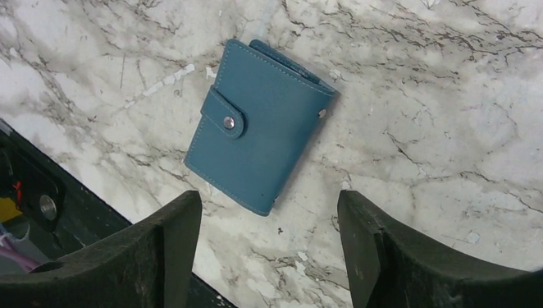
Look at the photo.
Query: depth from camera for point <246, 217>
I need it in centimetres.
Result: 28.6cm
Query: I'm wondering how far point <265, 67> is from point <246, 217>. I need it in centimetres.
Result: 12.1cm
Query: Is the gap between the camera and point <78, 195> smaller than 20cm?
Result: nope
